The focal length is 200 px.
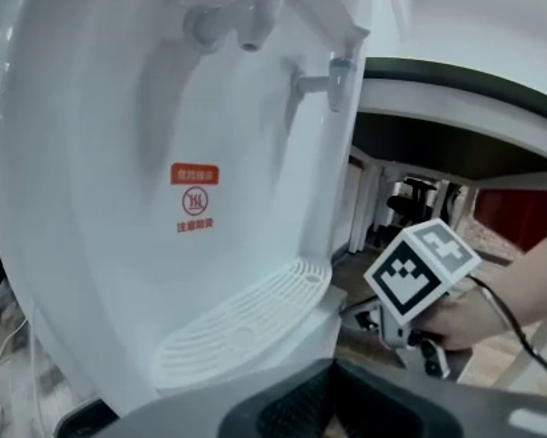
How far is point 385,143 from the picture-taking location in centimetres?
68.3

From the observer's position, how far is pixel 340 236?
1180mm

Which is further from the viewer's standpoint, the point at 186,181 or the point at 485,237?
the point at 485,237

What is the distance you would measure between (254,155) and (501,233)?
1061 millimetres

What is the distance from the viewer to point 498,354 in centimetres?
37.1

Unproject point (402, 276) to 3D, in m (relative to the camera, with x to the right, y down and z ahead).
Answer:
(0.115, 0.049, 0.150)

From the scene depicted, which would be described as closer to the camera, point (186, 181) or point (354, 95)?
point (186, 181)

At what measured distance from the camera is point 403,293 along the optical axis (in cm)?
14.6

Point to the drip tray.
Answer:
(245, 317)

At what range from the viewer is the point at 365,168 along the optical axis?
4.007ft

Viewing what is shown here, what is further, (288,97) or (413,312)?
(288,97)

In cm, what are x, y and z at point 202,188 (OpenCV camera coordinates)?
(-4.7, -2.1, 13.7)

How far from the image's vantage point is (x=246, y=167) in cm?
16.4

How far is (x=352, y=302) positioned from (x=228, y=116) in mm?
884

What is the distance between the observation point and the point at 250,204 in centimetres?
17.6

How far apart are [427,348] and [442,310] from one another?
0.155ft

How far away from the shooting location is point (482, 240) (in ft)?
4.434

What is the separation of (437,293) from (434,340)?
82mm
